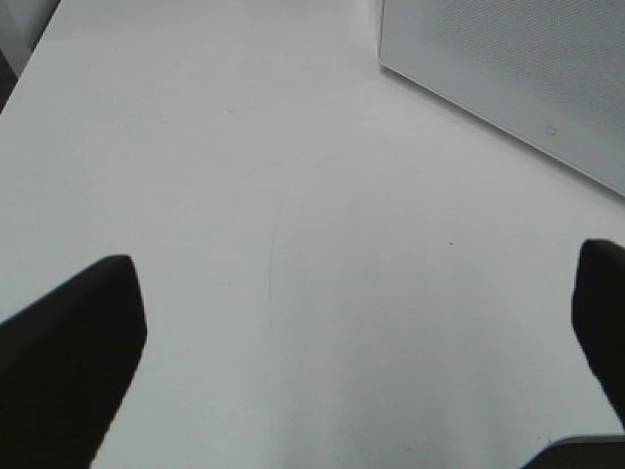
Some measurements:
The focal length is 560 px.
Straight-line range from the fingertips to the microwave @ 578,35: 329 mm.
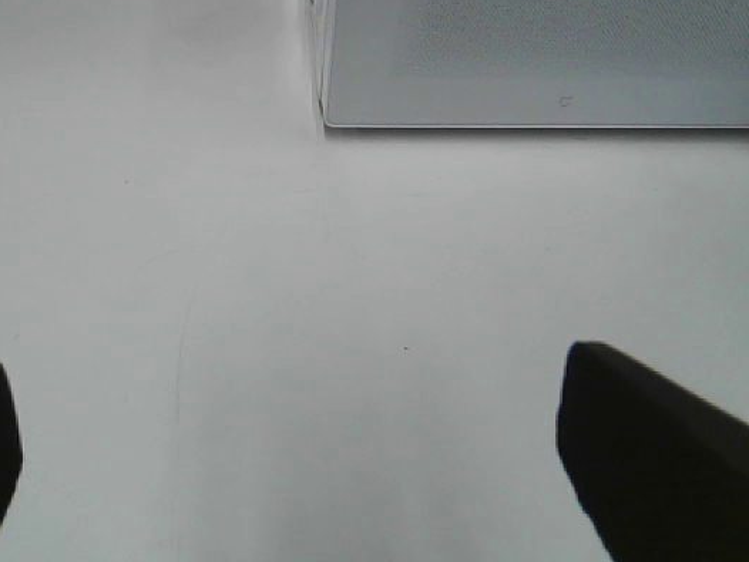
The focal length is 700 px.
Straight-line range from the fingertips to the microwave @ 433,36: 429 mm.
